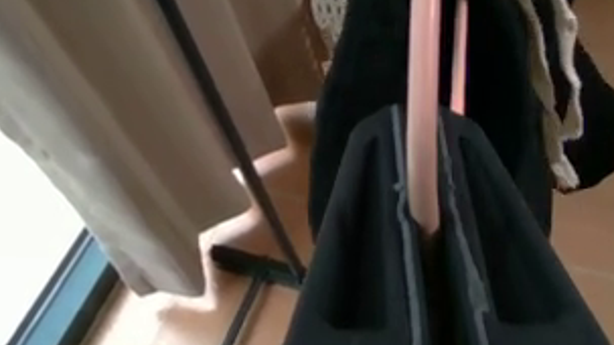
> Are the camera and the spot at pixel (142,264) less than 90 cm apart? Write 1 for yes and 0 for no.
0
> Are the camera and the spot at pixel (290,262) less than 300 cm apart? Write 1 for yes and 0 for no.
1
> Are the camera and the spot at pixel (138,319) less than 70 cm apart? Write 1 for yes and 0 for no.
0
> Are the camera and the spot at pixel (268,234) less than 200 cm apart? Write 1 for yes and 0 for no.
1
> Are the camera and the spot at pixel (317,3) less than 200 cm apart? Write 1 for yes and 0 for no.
1
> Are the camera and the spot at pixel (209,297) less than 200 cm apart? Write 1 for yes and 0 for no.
1
